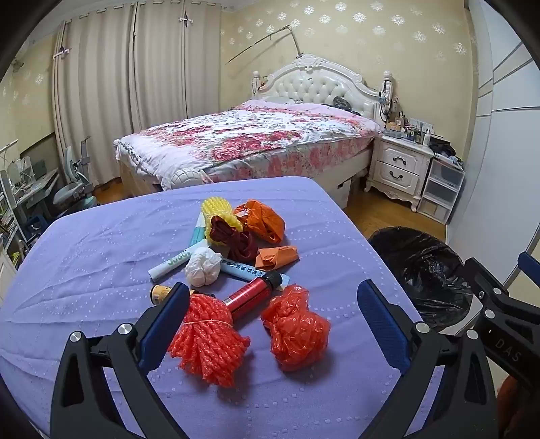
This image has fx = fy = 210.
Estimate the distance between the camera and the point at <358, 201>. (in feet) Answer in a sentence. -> The camera sees the point at <358, 201> at a depth of 5.3ft.
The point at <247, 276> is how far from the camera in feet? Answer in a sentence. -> The z-distance from the camera to the point at <247, 276> is 0.8ft.
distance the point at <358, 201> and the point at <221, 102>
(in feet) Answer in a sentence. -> As the crow flies, the point at <358, 201> to the point at <221, 102> is 8.6ft.
